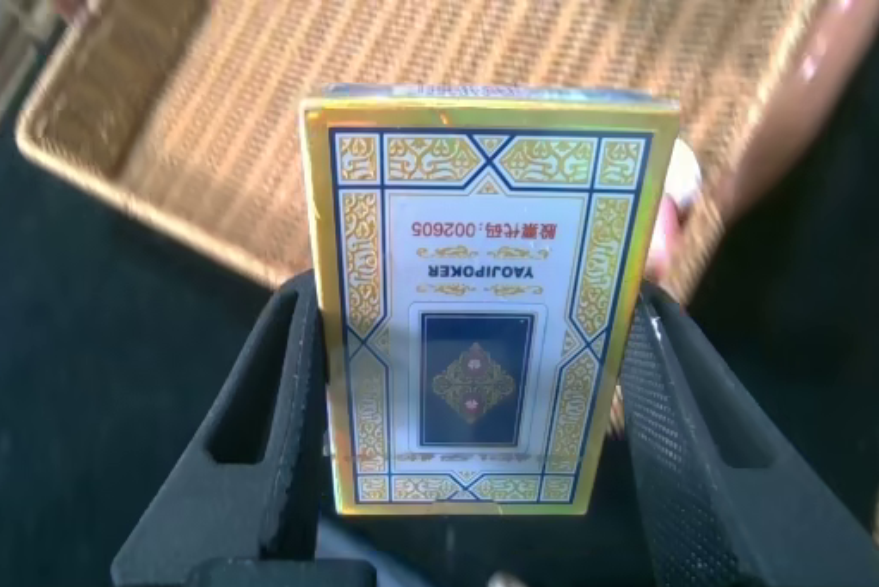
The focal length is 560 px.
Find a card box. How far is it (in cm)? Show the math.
Pixel: (482, 310)
Edges: (320, 300), (635, 300)
Size in the image = 635 − 320 = 315 px
Physical size ≈ 6.6 cm
Distance = focal length × physical size ÷ size in the image = 560 × 6.6 ÷ 315 = 11.7 cm
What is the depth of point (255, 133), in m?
0.347
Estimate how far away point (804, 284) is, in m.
0.229
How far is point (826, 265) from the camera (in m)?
0.227
